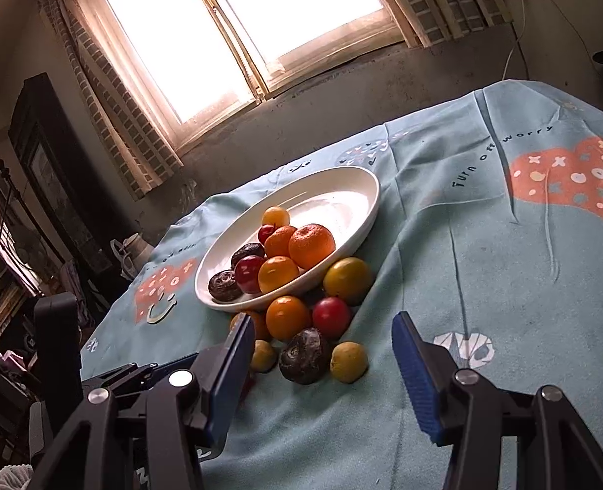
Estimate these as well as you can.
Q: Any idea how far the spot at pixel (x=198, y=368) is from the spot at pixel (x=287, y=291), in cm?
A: 17.1 cm
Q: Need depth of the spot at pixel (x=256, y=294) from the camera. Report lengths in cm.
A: 32.3 cm
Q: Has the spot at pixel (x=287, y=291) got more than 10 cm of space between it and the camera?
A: yes
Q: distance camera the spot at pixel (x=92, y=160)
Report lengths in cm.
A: 140.8 cm
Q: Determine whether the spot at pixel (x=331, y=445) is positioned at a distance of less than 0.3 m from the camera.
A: yes
